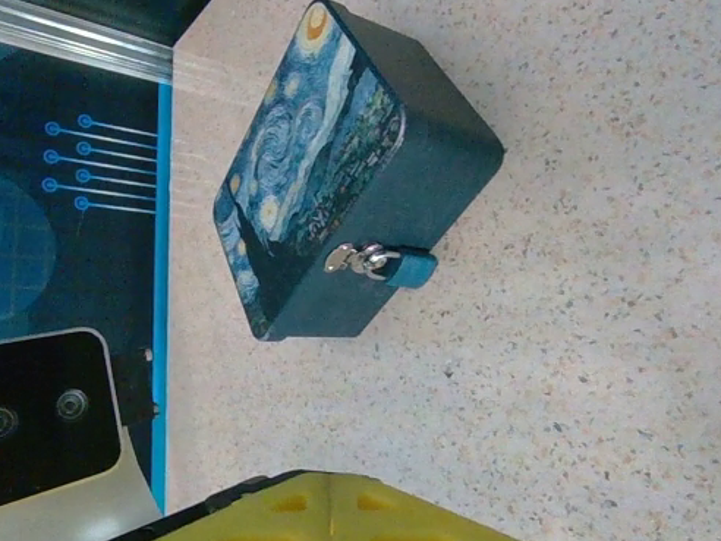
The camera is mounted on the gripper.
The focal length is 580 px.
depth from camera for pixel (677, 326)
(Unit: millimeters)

238 mm

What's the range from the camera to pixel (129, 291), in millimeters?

747 mm

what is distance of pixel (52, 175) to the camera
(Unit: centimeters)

70.4 cm

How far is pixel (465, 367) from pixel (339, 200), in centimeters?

11.6 cm

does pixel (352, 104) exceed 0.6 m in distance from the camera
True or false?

False

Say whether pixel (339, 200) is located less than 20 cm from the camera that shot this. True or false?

False

